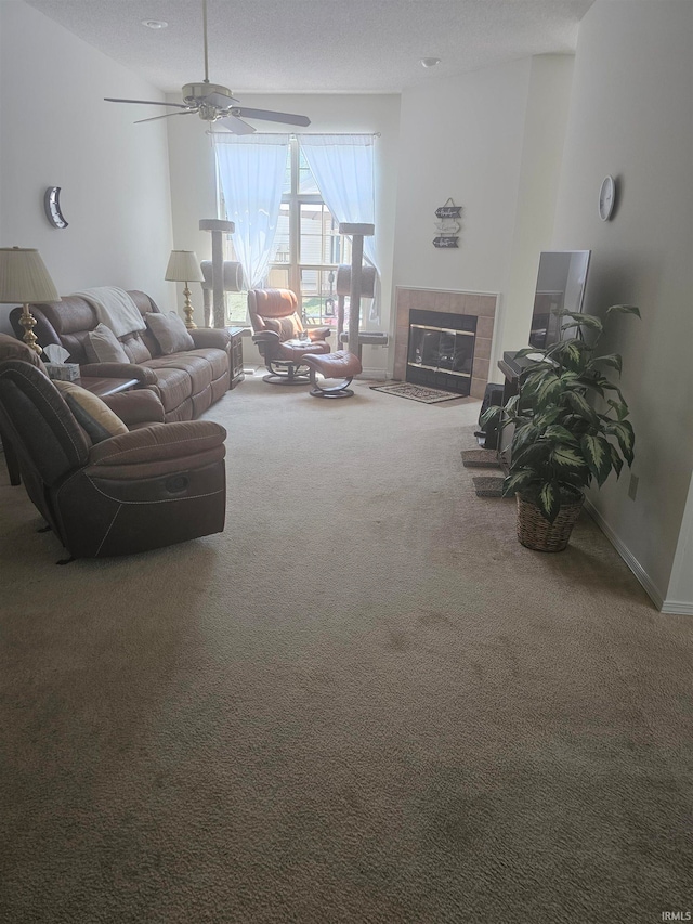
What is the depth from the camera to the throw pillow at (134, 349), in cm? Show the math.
Edge pixels: (129, 335), (143, 364)
Physical size across the line of sight: about 26.4 cm
Size in the image = sqrt((143 - 129)^2 + (364 - 335)^2) = 32 px
Focal length: about 630 px
Depth = focal length * physical size / size in the image = 630 * 26.4 / 32 = 519.8 cm
